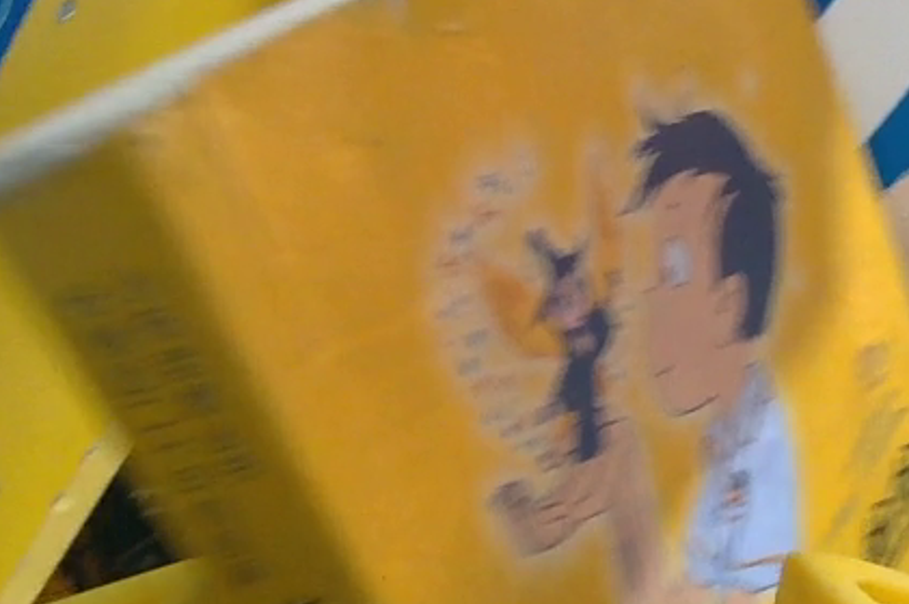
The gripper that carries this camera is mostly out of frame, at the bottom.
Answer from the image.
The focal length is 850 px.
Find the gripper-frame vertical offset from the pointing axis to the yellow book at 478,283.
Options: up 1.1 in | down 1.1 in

up 1.1 in

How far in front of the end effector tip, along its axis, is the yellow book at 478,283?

0.8 in

